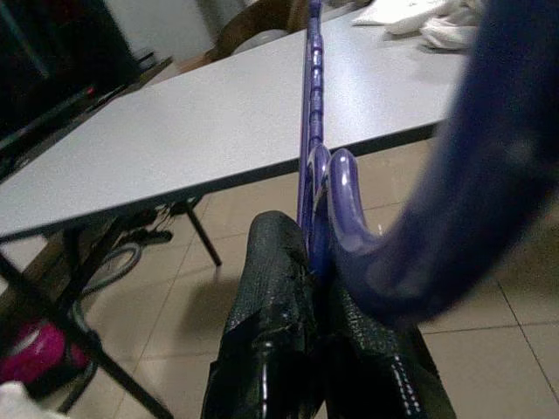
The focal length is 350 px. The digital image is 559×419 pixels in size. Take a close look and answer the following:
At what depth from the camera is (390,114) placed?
0.338m

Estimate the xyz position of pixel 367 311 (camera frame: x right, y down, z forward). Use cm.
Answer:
(1.6, 1.9, 6.6)

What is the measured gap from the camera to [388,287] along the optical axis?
0.062 m

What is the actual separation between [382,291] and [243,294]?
0.083 feet

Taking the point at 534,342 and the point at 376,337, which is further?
the point at 534,342

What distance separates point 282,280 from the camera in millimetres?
66

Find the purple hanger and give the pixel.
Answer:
(325,187)

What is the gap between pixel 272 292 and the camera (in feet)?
0.208

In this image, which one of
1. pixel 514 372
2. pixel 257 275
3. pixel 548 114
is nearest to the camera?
pixel 548 114

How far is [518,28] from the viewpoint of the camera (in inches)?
1.86

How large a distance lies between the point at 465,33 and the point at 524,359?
0.678 m

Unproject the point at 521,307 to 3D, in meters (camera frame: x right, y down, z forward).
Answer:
(0.555, 0.225, 0.806)

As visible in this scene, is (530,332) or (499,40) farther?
(530,332)

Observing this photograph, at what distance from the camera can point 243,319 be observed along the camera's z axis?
0.061 meters

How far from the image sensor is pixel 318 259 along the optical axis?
0.259ft

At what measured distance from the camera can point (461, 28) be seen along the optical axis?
1.245 ft

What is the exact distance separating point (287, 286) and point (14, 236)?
21.50 inches

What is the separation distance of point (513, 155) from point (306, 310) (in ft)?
0.134
